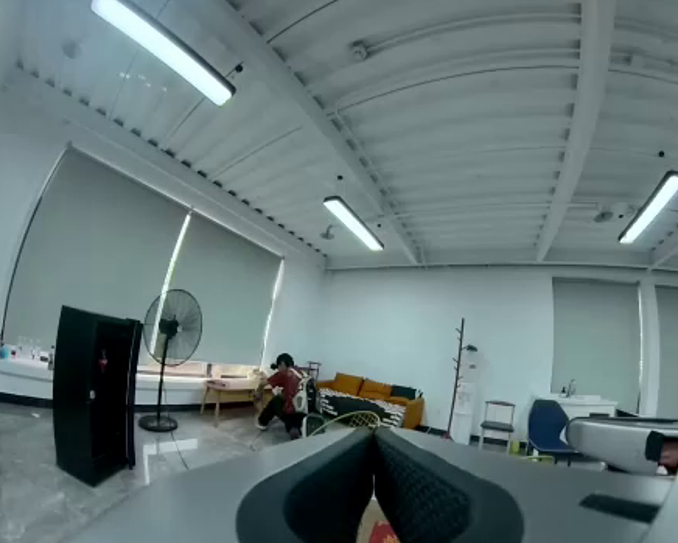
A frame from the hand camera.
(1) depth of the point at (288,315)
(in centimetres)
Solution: 411.2
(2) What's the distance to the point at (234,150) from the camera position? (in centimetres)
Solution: 233.7
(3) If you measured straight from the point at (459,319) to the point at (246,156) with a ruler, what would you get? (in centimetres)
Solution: 348.7
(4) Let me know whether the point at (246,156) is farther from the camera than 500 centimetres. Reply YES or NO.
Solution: NO
